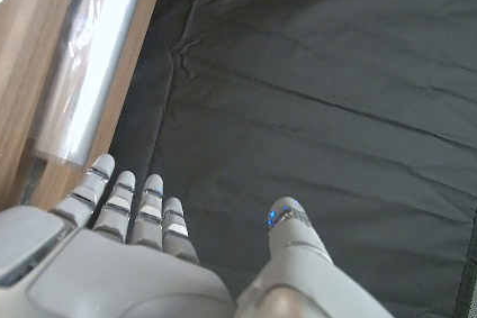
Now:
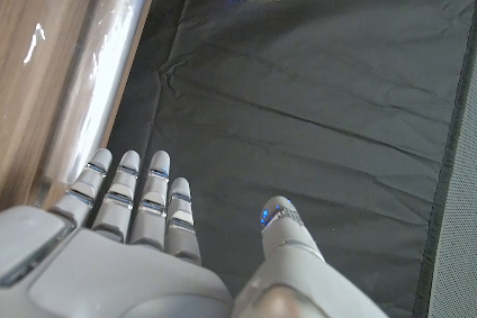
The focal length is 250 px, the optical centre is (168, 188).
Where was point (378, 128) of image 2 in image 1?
[416, 113]
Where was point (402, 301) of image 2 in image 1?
[439, 306]
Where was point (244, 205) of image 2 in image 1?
[263, 196]
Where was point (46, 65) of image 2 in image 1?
[33, 8]
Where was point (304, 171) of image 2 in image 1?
[330, 160]
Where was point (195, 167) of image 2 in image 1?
[210, 155]
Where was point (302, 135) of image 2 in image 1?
[328, 120]
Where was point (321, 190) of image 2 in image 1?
[349, 181]
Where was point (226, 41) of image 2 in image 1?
[246, 17]
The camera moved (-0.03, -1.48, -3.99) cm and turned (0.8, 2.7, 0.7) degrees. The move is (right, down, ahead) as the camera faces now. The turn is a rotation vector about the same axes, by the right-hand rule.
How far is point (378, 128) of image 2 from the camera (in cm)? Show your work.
Same point in image 1: (416, 113)
Lens distortion: small, but non-square pixels can throw off triangulation
Depth by eye ≈ 63.6 cm
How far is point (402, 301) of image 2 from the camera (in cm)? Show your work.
Same point in image 1: (439, 306)
Lens distortion: small, but non-square pixels can throw off triangulation
Depth by eye ≈ 62.9 cm
